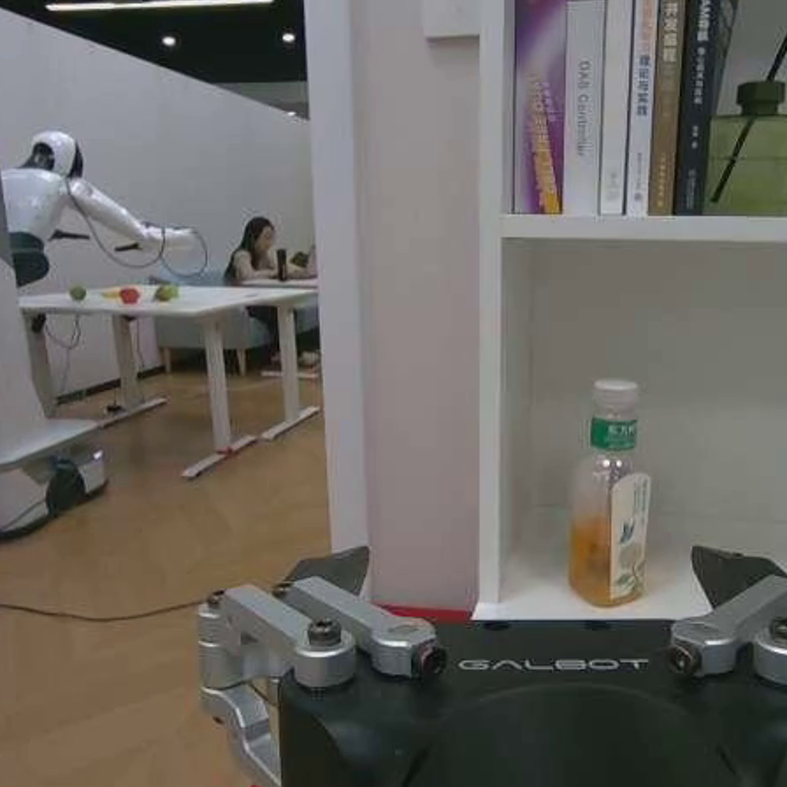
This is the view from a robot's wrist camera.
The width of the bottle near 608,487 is 6.6 centimeters.
